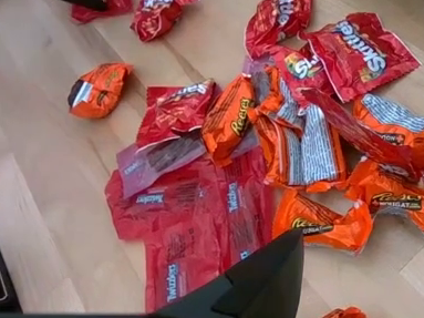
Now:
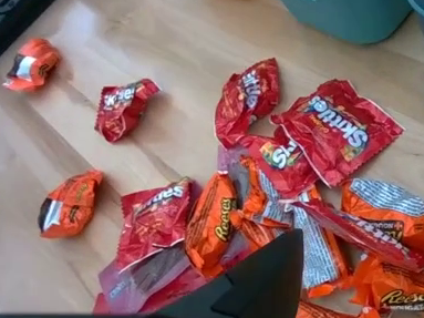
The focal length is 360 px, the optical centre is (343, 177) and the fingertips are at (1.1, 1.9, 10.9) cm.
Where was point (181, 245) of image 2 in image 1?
[197, 131]
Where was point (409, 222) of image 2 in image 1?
[410, 136]
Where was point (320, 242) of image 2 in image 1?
[326, 142]
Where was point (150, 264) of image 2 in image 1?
[165, 149]
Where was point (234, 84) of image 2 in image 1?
[269, 2]
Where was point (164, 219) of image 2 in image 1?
[185, 109]
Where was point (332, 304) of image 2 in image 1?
[327, 203]
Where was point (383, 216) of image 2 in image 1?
[387, 130]
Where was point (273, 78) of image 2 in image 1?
[307, 2]
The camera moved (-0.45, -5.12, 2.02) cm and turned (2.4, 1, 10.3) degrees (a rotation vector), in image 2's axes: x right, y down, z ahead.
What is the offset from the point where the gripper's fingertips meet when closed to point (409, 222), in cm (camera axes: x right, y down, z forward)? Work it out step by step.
In image 1: (410, 136)
Lens distortion: small
Corrected for the turn = (410, 136) rotated by (-2.4, -1, -10.3) degrees = (396, 141)
Parallax in y = 141 - 222 = -81 px
Pixels from centre = 141 - 177 = -36 px
Depth = (focal length * move down - pixels from centre * move ahead) / parallax = (360 * (-5.12) - (-36) * 2.02) / (-81) = (-1843.2 - (-72.72)) / (-81) = -1770.48 / (-81) = 21.9 cm
Right of the camera = (x - centre x) * depth / focal length = (409 - 343) * 21.9 / 360 = 4.0 cm
Down from the camera = (y - centre y) * depth / focal length = (222 - 177) * 21.9 / 360 = 2.7 cm
Offset = (right, down, depth) - fingertips = (4.0, 2.7, 21.9) - (1.1, 1.9, 10.9) = (2.9, 0.8, 11.0) cm
Would closing now pinch that exact spot? no
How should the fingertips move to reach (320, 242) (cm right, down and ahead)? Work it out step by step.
In image 1: (326, 142)
Lens distortion: small
Corrected for the turn = (326, 142) rotated by (-2.4, -1, -10.3) degrees = (315, 161)
Parallax in y = 161 - 242 = -81 px
Pixels from centre = 161 - 177 = -16 px
Depth = (focal length * move down - pixels from centre * move ahead) / parallax = (360 * (-5.12) - (-16) * 2.02) / (-81) = (-1843.2 - (-32.32)) / (-81) = -1810.88 / (-81) = 22.4 cm
Right of the camera = (x - centre x) * depth / focal length = (320 - 343) * 22.4 / 360 = -1.4 cm
Down from the camera = (y - centre y) * depth / focal length = (242 - 177) * 22.4 / 360 = 4.0 cm
Offset = (right, down, depth) - fingertips = (-1.4, 4.0, 22.4) - (1.1, 1.9, 10.9) = (-2.5, 2.1, 11.5) cm
Would closing now pinch that exact spot? no
